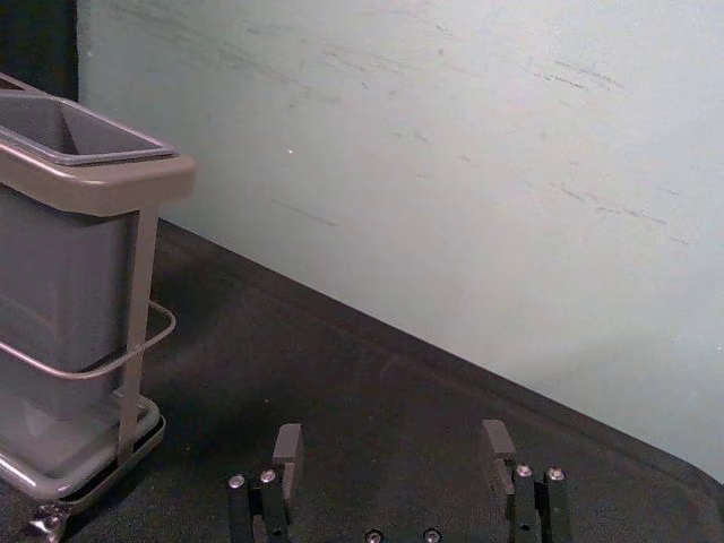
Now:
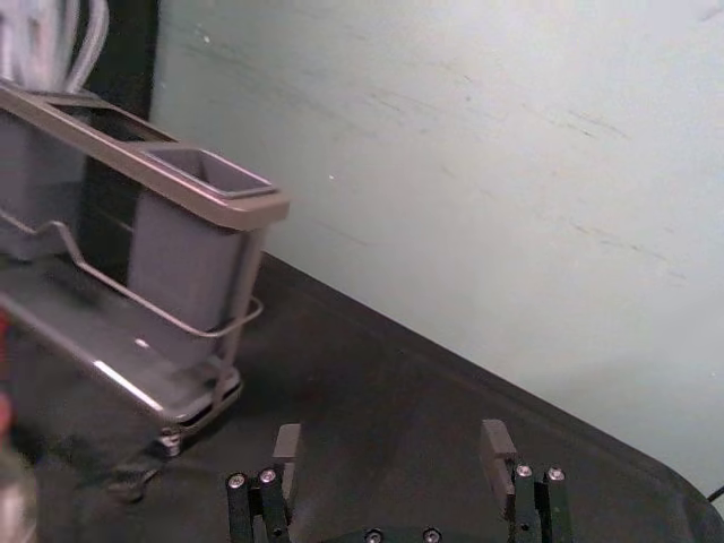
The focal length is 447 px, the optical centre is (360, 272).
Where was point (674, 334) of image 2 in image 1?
[677, 305]
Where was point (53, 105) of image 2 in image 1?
out of view
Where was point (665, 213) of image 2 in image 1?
[666, 172]
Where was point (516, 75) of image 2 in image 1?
[494, 20]
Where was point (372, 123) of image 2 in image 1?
[333, 87]
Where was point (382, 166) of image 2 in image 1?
[347, 136]
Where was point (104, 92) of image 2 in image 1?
[20, 67]
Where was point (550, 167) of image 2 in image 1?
[536, 127]
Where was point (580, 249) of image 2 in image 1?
[573, 218]
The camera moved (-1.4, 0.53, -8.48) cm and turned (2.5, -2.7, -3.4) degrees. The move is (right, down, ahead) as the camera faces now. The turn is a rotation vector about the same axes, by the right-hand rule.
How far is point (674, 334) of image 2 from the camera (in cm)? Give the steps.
In image 1: (677, 305)
Lens distortion: small
Without the rotation = (677, 305) rotated by (-2.5, 2.7, 3.4) degrees = (708, 346)
Parallax in x = 708 - 674 = 34 px
Pixels from centre = 708 - 360 = 348 px
Depth = (focal length × move right - pixels from centre × move ahead) / parallax = (447 × (-1.4) - 348 × (-8.48)) / 34 = (-625.8 - (-2951.04)) / 34 = 2325.24 / 34 = 68.4 cm
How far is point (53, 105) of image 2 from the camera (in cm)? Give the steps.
In image 1: out of view, so can't triangulate
Depth ≈ 26.9 cm
